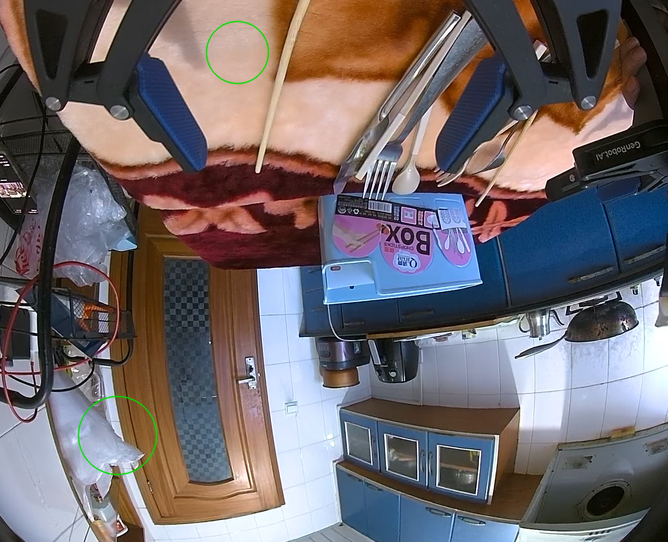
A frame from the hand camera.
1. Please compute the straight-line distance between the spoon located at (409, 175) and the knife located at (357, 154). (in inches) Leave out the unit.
2.7
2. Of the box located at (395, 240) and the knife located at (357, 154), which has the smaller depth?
knife
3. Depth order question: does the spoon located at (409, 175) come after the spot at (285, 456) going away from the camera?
no
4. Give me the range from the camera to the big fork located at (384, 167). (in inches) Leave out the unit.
9.1
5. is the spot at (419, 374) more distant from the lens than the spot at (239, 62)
yes
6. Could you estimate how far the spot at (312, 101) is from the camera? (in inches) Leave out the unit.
6.0
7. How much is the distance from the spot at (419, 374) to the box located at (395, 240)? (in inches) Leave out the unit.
59.9
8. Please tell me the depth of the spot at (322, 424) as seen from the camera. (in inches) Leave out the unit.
64.4
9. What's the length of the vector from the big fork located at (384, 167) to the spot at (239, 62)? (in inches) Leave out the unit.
6.1
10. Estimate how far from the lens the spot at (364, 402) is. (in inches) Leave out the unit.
70.8
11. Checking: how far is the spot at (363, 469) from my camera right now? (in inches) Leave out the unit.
57.1
